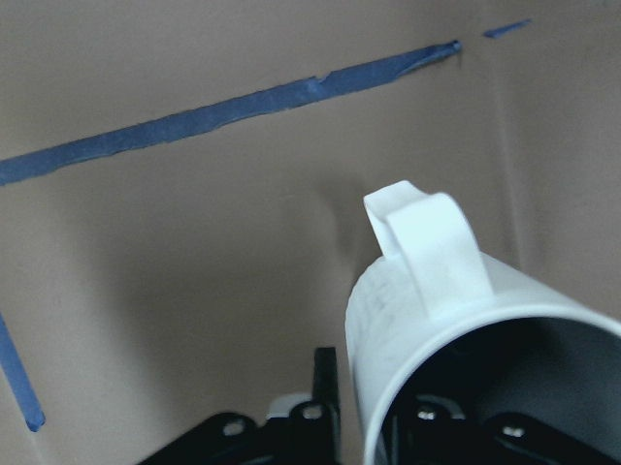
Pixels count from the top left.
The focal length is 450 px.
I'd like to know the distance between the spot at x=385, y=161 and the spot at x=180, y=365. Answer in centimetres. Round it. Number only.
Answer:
13
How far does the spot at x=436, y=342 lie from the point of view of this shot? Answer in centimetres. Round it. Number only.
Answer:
12
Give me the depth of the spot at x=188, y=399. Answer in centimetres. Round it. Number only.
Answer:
22
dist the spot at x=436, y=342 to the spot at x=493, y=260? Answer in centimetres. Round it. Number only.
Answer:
9
